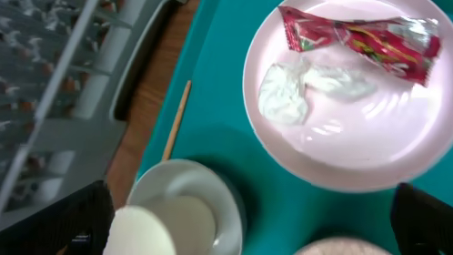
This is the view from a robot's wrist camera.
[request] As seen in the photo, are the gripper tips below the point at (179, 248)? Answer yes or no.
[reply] No.
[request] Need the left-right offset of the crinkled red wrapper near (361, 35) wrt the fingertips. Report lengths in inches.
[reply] Right by 3 inches.
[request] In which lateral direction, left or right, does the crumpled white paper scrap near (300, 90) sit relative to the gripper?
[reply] Right.
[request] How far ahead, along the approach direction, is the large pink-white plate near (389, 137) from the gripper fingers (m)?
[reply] Roughly 0.14 meters.
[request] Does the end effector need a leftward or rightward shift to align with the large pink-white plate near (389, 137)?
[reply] Right.
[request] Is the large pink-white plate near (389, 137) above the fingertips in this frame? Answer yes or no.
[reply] Yes.
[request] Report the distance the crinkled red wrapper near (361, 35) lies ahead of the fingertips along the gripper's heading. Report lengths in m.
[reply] Roughly 0.16 meters.
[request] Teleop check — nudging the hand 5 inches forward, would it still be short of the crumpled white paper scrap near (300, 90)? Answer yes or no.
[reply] Yes.
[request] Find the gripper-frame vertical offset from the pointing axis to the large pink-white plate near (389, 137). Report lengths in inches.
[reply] Down by 3 inches.
